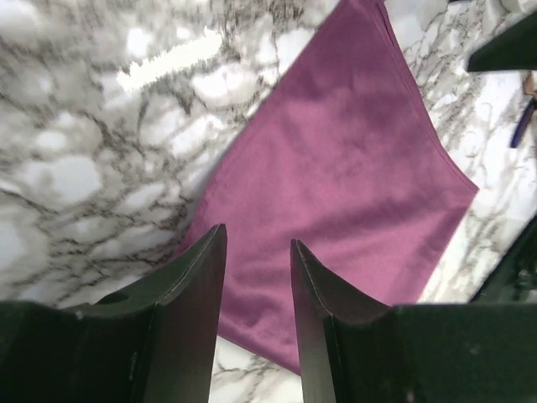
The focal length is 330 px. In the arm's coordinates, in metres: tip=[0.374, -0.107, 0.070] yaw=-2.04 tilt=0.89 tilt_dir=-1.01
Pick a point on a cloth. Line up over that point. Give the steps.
Cloth: at (340, 167)
Spot straight below the gripper: (218, 229)
Offset right in the image: about 0.100 m
Offset up in the image: about 0.033 m
Image right, in the arm's axes = (cos(yaw), sin(yaw)) = (cos(-2.04), sin(-2.04)) = (-0.452, -0.892)
Image up, in the arm's axes = (-sin(yaw), cos(yaw)) = (0.892, -0.452)
Move = offset right * image right + offset up * image up = 0.100 * (-0.452, -0.892) + 0.033 * (0.892, -0.452) = (-0.016, -0.104) m
New position = tip + move = (0.374, -0.107) + (-0.016, -0.104) = (0.358, -0.211) m
Length of the move = sqrt((-0.016)^2 + (-0.104)^2) = 0.105 m
Already lined up (within 0.02 m)? 0.105 >= 0.02, so no
